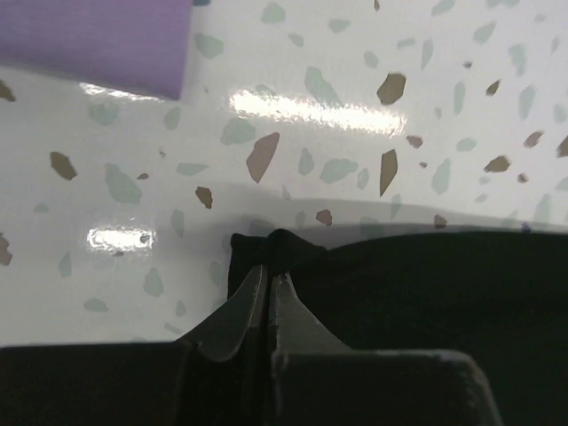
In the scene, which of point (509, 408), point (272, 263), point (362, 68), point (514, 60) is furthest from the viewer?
point (509, 408)

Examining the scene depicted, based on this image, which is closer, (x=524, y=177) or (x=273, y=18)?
(x=273, y=18)

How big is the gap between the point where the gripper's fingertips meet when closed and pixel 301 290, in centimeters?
6.2

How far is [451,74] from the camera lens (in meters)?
0.19

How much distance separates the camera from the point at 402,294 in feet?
0.74

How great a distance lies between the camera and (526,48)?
0.660 ft

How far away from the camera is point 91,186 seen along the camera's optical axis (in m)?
0.16

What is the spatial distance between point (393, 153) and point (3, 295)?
214mm

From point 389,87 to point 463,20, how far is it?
0.06 meters

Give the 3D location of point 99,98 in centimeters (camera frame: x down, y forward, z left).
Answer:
(-5.3, 15.3, 8.5)

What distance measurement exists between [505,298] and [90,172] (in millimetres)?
271

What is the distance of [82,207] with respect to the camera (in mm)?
164

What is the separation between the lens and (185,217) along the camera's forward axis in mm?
178

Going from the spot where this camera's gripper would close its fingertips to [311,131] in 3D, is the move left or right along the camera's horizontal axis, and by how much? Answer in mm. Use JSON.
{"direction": "right", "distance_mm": 20}

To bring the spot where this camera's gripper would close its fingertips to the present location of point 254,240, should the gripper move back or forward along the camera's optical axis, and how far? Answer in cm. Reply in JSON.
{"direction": "forward", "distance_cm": 3.8}

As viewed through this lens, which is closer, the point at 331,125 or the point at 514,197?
the point at 331,125

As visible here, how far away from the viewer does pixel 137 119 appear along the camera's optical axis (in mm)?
160

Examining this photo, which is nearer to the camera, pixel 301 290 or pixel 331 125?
pixel 331 125

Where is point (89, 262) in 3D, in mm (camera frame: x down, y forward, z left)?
(23, 172, 100)

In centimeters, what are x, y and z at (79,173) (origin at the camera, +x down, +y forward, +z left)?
(-2.0, 16.0, 9.8)

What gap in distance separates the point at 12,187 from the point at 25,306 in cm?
6.0

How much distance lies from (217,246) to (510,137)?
19.1 centimetres

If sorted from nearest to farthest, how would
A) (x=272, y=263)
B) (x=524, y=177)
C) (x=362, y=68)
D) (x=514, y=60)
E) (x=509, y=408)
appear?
1. (x=272, y=263)
2. (x=362, y=68)
3. (x=514, y=60)
4. (x=524, y=177)
5. (x=509, y=408)

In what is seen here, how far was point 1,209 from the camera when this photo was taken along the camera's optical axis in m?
0.16

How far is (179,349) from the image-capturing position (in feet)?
0.12

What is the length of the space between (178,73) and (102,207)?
0.254 ft

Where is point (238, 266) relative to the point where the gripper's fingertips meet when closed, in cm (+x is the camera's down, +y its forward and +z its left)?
(0.3, 3.5, 1.9)
